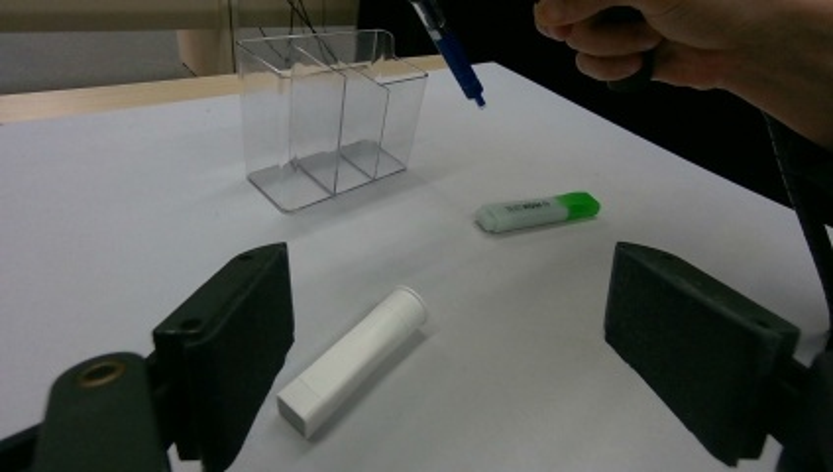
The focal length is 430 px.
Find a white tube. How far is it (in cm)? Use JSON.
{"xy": [354, 358], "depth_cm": 20.4}
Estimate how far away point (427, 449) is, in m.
0.198
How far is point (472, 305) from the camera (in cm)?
27.3
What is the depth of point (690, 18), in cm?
19.8
